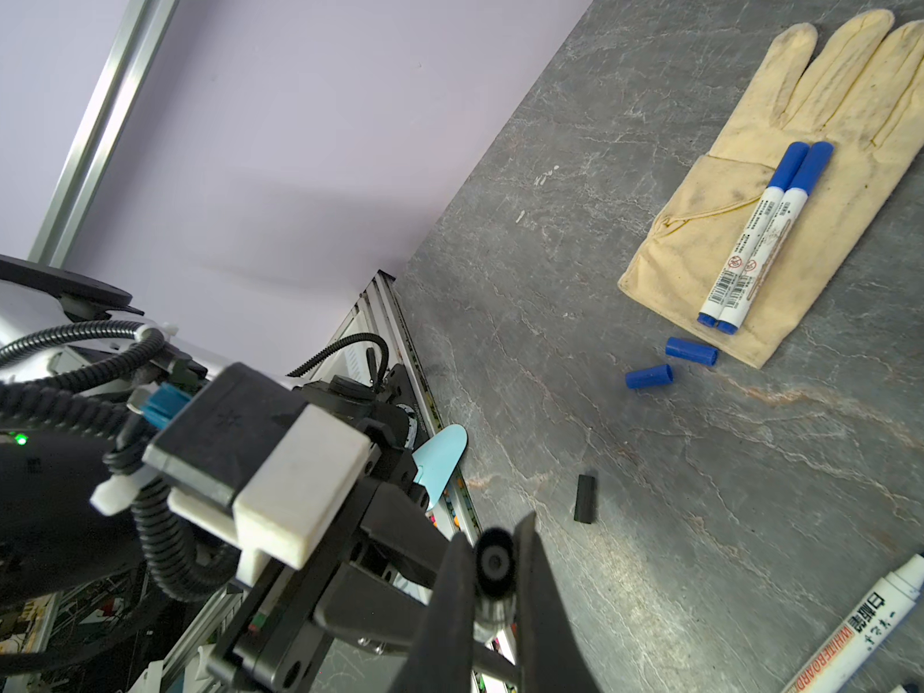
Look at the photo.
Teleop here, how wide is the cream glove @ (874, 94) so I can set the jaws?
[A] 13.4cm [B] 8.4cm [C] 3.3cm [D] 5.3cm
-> A
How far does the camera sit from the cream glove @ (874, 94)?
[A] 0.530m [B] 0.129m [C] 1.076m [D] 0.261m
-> D
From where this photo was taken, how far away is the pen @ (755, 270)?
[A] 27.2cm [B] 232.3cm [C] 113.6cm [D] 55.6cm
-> A
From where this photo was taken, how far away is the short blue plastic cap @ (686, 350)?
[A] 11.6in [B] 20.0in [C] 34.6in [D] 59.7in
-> A
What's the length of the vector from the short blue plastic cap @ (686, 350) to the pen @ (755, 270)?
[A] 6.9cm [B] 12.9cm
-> A
